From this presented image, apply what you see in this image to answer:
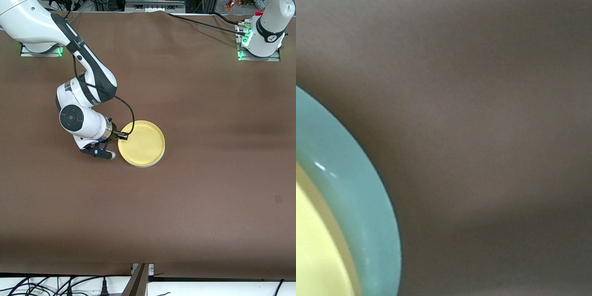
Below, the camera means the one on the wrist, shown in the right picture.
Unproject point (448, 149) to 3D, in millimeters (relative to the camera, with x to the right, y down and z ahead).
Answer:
(1, 1, 187)

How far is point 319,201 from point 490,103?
0.237ft

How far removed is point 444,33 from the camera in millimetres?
172

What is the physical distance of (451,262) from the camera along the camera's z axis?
0.204 m

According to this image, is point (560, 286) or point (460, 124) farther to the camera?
point (560, 286)

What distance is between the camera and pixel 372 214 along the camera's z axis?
187mm

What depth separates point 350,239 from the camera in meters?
0.177

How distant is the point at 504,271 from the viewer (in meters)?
0.203

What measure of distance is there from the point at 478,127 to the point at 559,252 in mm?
63

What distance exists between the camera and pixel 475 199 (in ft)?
0.633

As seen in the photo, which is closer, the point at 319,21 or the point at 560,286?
the point at 319,21

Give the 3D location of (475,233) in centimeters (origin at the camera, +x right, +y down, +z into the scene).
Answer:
(1.3, 3.6, 19.8)

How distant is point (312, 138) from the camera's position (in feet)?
0.579

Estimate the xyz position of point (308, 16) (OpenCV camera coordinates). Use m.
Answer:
(-0.050, -0.048, 0.173)

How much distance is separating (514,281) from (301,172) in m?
0.105

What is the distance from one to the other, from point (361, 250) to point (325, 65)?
0.237 ft

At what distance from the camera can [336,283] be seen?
0.549 feet

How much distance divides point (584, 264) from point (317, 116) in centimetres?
12.4

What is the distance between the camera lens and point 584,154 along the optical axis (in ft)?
0.602

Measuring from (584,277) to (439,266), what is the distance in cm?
6.0
